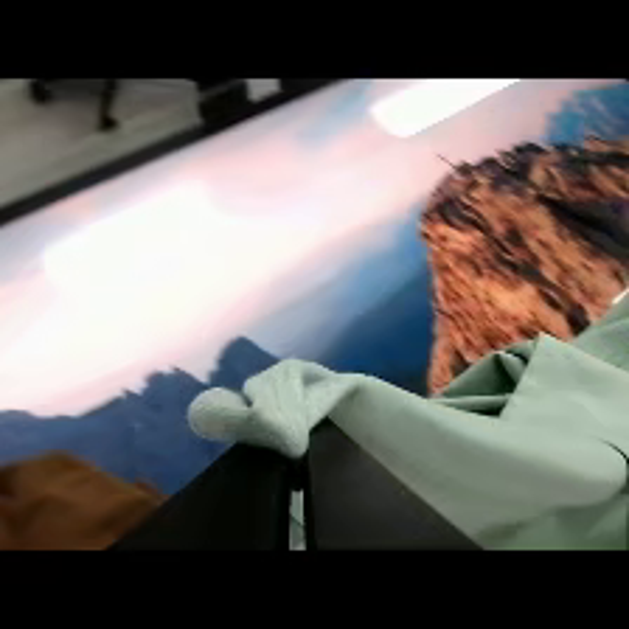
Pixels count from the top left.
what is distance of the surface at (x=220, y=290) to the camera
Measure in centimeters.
86 cm.
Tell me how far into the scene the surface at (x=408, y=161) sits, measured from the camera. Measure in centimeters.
101 cm.
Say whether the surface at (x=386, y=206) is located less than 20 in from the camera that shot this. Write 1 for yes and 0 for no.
0
